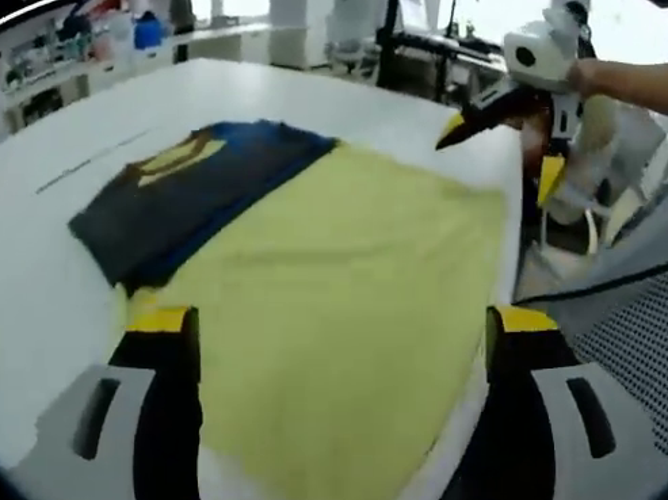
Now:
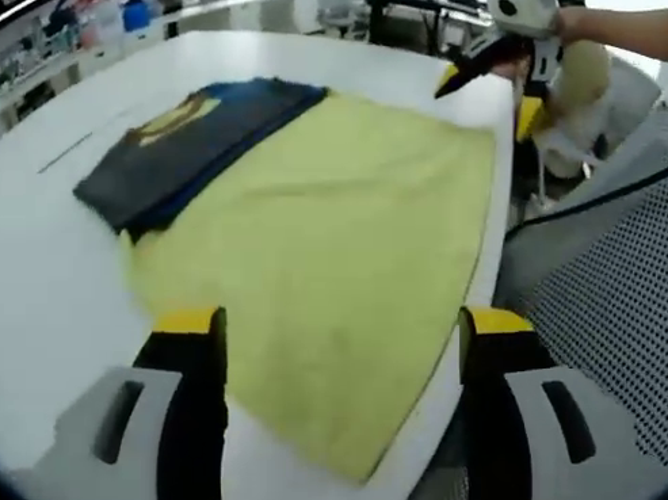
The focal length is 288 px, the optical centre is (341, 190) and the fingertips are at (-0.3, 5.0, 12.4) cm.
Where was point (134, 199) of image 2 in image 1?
[130, 248]
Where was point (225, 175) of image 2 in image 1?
[226, 232]
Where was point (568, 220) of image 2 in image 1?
[578, 300]
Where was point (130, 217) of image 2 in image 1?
[126, 268]
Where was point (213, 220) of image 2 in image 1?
[212, 283]
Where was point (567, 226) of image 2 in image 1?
[576, 305]
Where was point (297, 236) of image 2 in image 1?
[299, 309]
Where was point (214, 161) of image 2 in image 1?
[215, 215]
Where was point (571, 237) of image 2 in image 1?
[578, 316]
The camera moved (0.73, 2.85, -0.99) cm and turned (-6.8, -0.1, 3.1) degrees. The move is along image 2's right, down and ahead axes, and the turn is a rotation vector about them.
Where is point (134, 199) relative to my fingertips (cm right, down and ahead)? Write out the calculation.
Match in image 1: (130, 248)
Lens distortion: too large to triangulate
Estimated depth: about 21.7 cm
Right of the camera: about -19.2 cm
Down from the camera: about 0.9 cm
Offset = (right, down, depth) - fingertips = (-19.2, 0.9, 21.7) - (-0.3, 5.0, 12.4) = (-18.9, -4.1, 9.3) cm
Is that point where the fingertips would close? no
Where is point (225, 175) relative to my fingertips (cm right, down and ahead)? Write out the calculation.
Match in image 1: (226, 232)
Lens distortion: too large to triangulate
Estimated depth: about 25.7 cm
Right of the camera: about -10.9 cm
Down from the camera: about -1.4 cm
Offset = (right, down, depth) - fingertips = (-10.9, -1.4, 25.7) - (-0.3, 5.0, 12.4) = (-10.6, -6.4, 13.3) cm
Is that point where the fingertips would close? no
